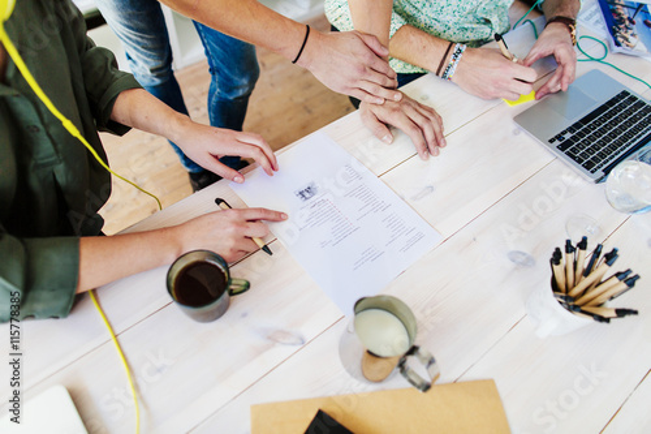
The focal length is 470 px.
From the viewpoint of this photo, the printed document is 80.2 centimetres away.
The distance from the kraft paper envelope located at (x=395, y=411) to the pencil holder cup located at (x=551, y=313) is 26.7 centimetres.
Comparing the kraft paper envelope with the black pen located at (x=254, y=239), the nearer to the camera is the kraft paper envelope.
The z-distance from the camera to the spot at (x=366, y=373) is 64.7 centimetres.
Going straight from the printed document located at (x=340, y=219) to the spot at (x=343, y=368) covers 25.2 centimetres.
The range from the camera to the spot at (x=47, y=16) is 73.0 centimetres.
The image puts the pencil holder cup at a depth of 67.5 centimetres.
